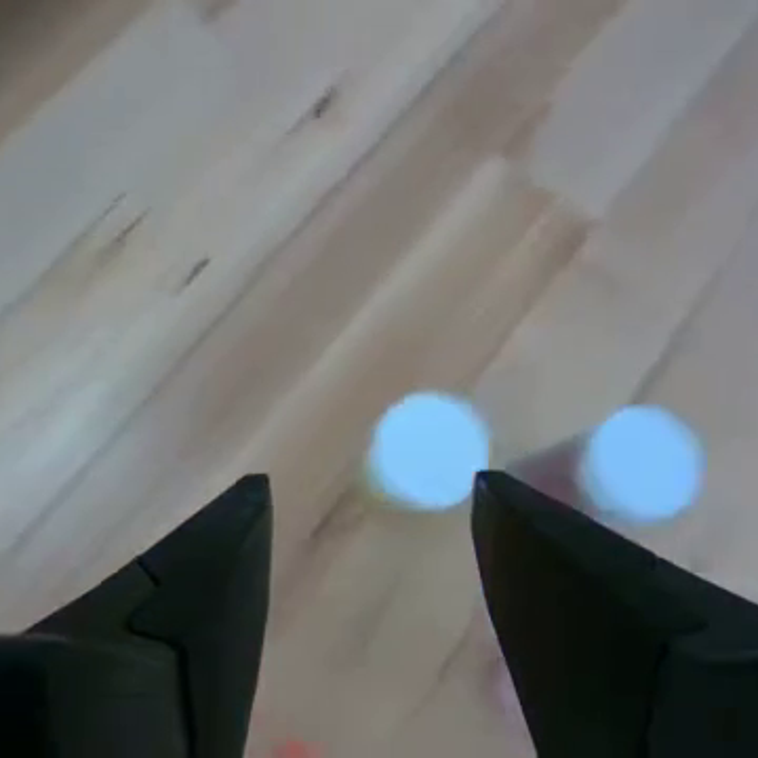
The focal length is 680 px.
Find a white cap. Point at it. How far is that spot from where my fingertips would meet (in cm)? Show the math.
Where the fingertips would meet: pixel (373, 505), depth ≈ 11.0 cm
White cap: pixel (643, 460), depth ≈ 15.6 cm
Forward = object depth − fingertip depth = 15.6 − 11.0 = 4.6 cm
Right of the fingertips ≈ 6.6 cm
Down from the fingertips ≈ -0.2 cm
Straight-line distance = √(forward² + right² + down²) = √(4.6² + 6.6² + (-0.2)²) = 8.0 cm
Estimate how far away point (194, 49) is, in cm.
24.5
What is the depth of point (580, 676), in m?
0.072
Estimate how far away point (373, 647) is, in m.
0.200
